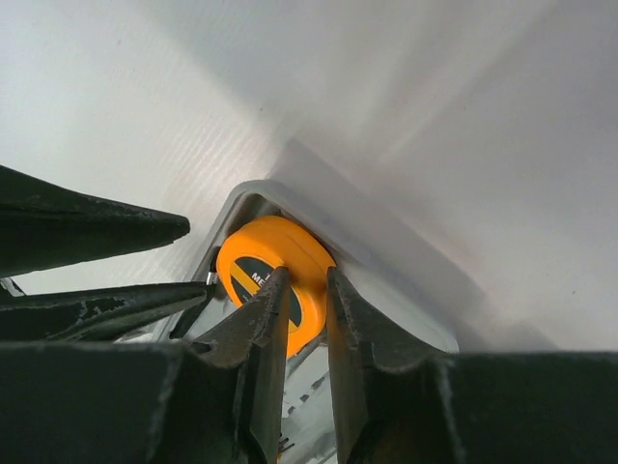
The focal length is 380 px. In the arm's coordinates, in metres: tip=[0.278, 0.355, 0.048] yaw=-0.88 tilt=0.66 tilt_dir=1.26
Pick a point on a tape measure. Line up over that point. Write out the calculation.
Tape measure: pixel (271, 242)
Going straight down, the gripper lands at: (314, 267)
Gap right in the picture ~ -0.019 m
Gap up in the picture ~ 0.009 m
Picture right, in the arm's axes = (cos(yaw), sin(yaw)) = (cos(-0.88), sin(-0.88)) = (0.637, -0.771)
Picture up, in the arm's axes = (-sin(yaw), cos(yaw)) = (0.771, 0.637)
Move = gap right * picture right + gap up * picture up = -0.019 * (0.637, -0.771) + 0.009 * (0.771, 0.637) = (-0.005, 0.020) m
Goal = tip + move = (0.278, 0.355) + (-0.005, 0.020) = (0.273, 0.375) m
Length of the move = sqrt((-0.005)**2 + 0.020**2) = 0.021 m
Lined up before moving (within 0.02 m)? 0.021 >= 0.02, so no
